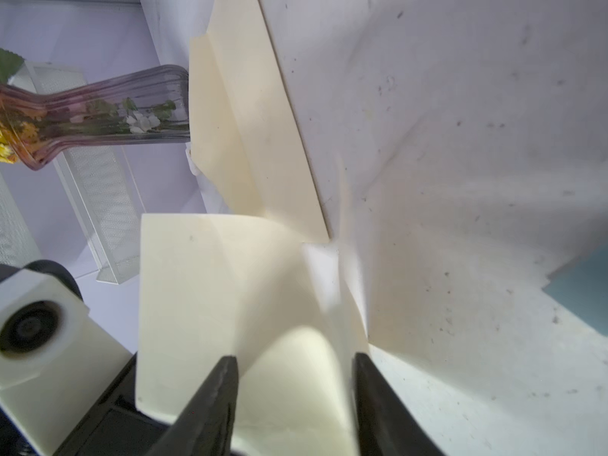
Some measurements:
What's the camera's distance to pixel x=368, y=321? [millimetres]
Answer: About 193 mm
What's the camera's distance to pixel x=435, y=162? [millimetres]
Answer: About 114 mm
What's the camera's distance to pixel x=486, y=342? [millimetres]
Answer: About 123 mm
What's the camera's distance to pixel x=201, y=407? [millimetres]
Answer: About 69 mm
What's the camera's distance to pixel x=568, y=195? [millimetres]
Answer: About 84 mm
What's the camera's distance to pixel x=491, y=77? [millimetres]
Answer: About 89 mm
Estimate the camera's range to pixel x=77, y=138. [millimetres]
Answer: About 311 mm
Please compute the straight-line distance between pixel x=201, y=407 and pixel x=568, y=195. [millimetres]
Answer: About 124 mm
